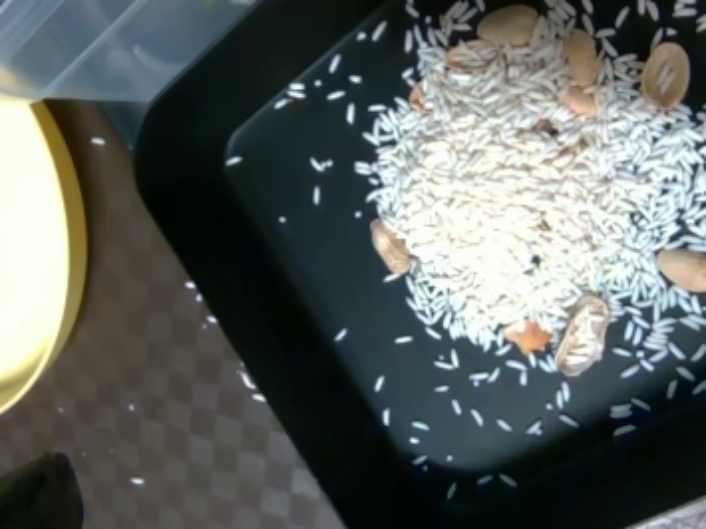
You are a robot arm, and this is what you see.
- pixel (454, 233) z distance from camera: 21.9 centimeters.
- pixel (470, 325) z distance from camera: 22.3 centimeters.
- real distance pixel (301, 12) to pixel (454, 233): 8.6 centimeters.
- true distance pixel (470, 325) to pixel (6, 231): 21.2 centimeters.
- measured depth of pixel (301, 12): 20.5 centimeters.
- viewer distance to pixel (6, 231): 29.7 centimeters.
